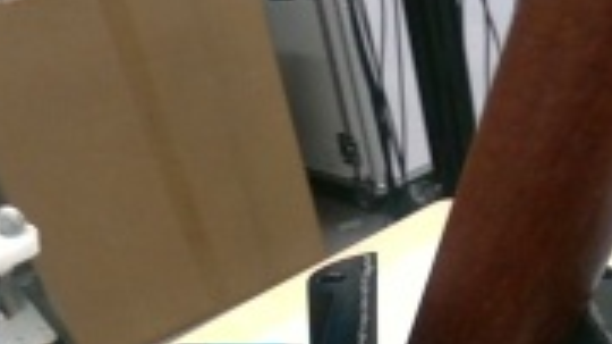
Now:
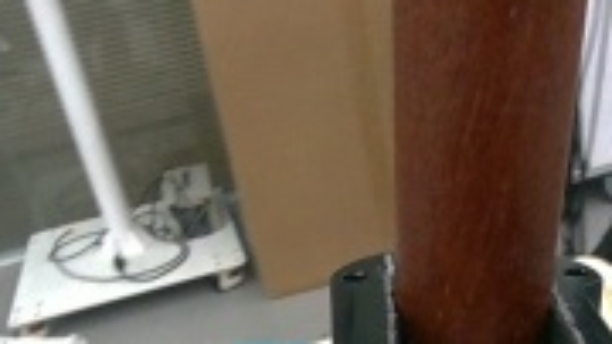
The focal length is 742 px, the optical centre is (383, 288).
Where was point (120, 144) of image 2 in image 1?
out of view
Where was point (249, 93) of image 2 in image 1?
[30, 150]
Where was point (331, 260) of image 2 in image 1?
[154, 316]
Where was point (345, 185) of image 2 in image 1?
[154, 233]
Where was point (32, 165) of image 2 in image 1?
out of view
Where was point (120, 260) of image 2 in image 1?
out of view
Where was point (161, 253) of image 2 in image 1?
out of view
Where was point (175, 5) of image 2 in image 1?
out of view
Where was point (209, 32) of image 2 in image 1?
out of view
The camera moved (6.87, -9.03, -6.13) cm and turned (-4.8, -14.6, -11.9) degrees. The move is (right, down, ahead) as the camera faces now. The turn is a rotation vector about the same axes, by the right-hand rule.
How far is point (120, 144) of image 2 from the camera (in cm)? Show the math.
In image 1: out of view, so can't triangulate
Depth ≈ 250.6 cm
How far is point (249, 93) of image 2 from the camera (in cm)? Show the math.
In image 1: (30, 150)
Lens distortion: small
Corrected for the turn = (30, 150) rotated by (4.8, 14.6, 11.9) degrees = (274, 50)
Shift in y = 50 - 93 = -43 px
Pixels from centre = 50 - 288 = -238 px
Depth = (focal length * move down - pixels from centre * move ahead) / shift = (742 * (-9.03) - (-238) * (-6.13)) / (-43) = (-6700.26 - 1458.94) / (-43) = -8159.2 / (-43) = 189.7 cm
